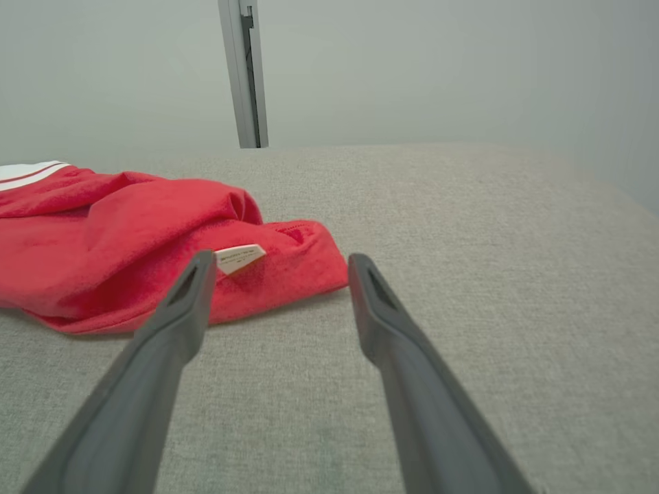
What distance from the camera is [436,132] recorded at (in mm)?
696

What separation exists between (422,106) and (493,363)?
23.19 inches

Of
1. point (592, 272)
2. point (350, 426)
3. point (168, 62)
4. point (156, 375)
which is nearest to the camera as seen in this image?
point (156, 375)

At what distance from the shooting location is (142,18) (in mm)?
543

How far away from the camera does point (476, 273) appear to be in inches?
9.27

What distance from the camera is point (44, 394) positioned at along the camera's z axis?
0.514ft

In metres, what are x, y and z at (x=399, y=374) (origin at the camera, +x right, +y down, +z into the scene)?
(0.015, 0.027, 0.075)

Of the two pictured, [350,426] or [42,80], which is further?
[42,80]

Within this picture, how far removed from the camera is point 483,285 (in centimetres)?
22.7

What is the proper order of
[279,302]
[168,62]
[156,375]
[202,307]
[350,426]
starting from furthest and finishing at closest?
[168,62], [279,302], [350,426], [202,307], [156,375]

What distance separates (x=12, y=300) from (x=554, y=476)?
0.891ft

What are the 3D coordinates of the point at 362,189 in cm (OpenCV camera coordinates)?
(3.0, -5.4, 31.8)

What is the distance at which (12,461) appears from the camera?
0.441 ft

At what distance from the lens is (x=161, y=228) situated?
175mm

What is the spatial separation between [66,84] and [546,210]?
824 millimetres

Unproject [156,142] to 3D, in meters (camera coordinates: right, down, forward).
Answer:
(-0.371, -0.227, 0.681)

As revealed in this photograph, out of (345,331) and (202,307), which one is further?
(345,331)

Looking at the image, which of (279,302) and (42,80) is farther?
(42,80)

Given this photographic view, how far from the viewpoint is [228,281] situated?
0.181m

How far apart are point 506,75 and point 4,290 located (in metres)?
0.761

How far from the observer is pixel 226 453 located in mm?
146

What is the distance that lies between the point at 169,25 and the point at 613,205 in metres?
0.679

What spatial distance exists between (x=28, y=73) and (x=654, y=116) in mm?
1225
